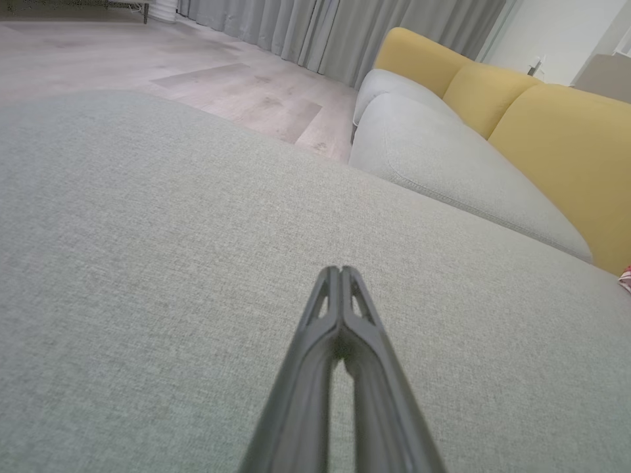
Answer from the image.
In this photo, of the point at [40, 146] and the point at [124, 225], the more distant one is the point at [40, 146].
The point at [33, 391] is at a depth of 13.2 cm.
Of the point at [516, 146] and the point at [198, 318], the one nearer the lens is the point at [198, 318].
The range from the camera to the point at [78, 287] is 17.2 cm.
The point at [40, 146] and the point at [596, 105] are 135.4 cm apart.
